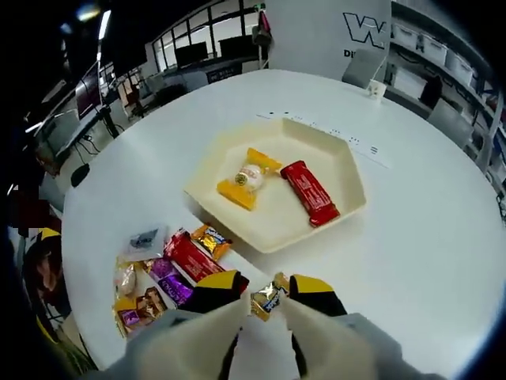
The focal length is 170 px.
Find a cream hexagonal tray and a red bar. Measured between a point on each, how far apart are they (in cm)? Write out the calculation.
Cream hexagonal tray: at (289, 225), depth: about 16.8 cm
Red bar: at (309, 191), depth: about 17.5 cm
Gap across the image: about 4.2 cm
Depth gap = 17.5 - 16.8 = 0.7 cm
Distance = sqrt(gap across the image^2 + depth gap^2) = sqrt(4.2^2 + 0.7^2) = 4.3 cm
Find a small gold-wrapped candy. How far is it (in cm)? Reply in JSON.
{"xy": [266, 297], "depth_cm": 12.6}
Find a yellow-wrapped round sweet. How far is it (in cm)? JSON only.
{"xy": [247, 177], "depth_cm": 18.5}
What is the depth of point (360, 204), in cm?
15.0
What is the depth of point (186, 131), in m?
0.315
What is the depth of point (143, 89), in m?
2.581
